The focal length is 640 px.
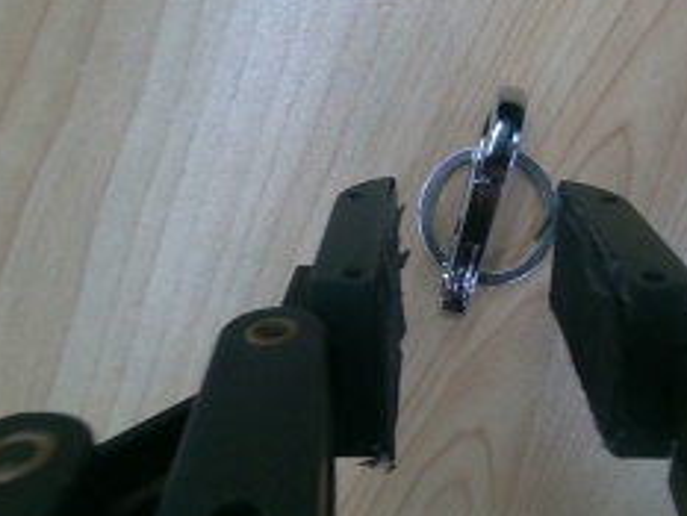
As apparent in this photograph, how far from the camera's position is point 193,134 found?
14.9cm

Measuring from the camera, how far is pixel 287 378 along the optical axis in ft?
0.23

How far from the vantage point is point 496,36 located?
0.438ft

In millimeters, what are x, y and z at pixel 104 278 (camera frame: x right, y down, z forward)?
(-55, 5, 160)

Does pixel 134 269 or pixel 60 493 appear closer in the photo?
pixel 60 493

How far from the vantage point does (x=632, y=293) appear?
0.07 m

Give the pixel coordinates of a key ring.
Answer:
[485,213]

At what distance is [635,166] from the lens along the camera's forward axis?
0.439 ft

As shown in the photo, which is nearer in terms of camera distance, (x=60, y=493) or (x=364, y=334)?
(x=60, y=493)

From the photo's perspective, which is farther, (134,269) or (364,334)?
(134,269)

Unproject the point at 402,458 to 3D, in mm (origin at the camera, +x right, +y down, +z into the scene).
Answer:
(15, 49, 157)

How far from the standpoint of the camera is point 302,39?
141mm

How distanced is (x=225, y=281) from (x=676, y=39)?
115 millimetres

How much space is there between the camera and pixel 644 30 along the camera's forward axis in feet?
0.42

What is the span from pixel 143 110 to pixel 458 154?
2.81 inches

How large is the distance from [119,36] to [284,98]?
38mm

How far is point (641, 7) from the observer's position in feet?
0.42
